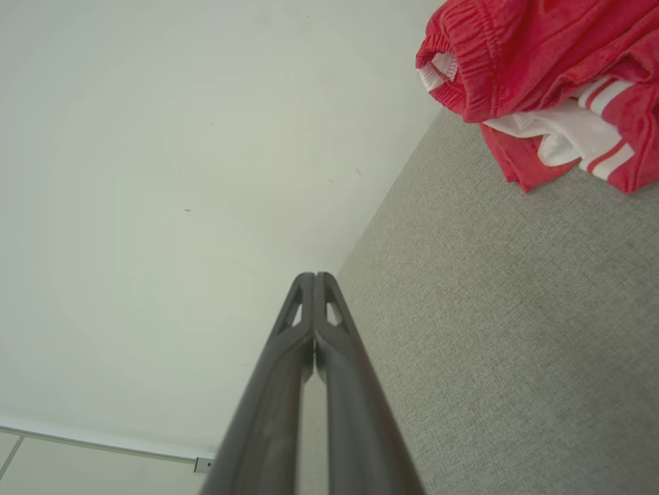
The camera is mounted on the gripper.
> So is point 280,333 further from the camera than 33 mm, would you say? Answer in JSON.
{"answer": true}
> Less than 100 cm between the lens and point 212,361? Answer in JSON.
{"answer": true}
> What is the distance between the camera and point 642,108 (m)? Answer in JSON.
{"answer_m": 0.131}
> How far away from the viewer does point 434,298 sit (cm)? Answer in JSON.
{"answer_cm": 24.3}
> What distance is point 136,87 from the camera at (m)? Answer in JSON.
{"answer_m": 0.461}
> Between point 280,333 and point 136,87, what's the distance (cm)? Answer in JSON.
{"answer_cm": 52.2}
